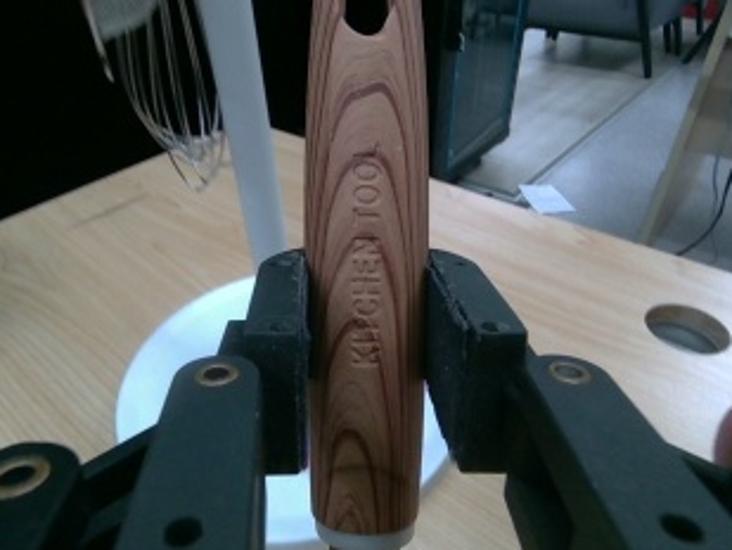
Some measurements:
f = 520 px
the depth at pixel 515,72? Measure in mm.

about 1998 mm

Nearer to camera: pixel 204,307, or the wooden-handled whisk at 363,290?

the wooden-handled whisk at 363,290

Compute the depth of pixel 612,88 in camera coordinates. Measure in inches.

about 107 in

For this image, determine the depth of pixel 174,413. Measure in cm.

about 6 cm

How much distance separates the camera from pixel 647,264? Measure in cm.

about 41 cm

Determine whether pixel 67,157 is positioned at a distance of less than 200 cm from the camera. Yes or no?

yes

